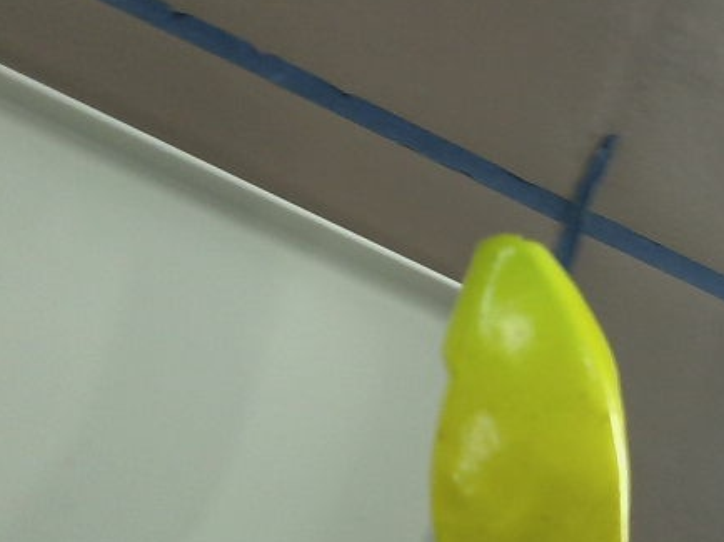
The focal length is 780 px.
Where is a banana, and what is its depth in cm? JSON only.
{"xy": [531, 464], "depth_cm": 14.2}
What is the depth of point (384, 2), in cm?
30.4
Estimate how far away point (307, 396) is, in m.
0.28
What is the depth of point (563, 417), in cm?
14.4
